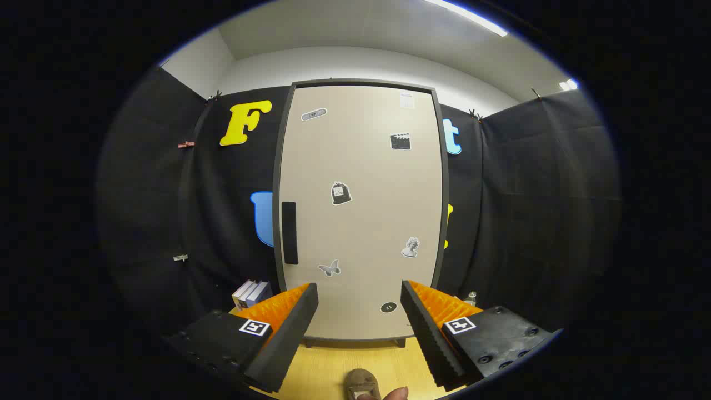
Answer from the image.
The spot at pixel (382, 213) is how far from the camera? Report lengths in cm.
38.9 cm.
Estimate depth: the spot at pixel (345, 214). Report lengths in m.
0.388 m.
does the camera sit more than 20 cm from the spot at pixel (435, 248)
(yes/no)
Yes.
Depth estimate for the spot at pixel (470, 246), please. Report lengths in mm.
1019 mm.
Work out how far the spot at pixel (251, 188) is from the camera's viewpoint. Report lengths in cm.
77.1 cm.
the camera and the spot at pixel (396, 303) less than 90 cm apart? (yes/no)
Yes.
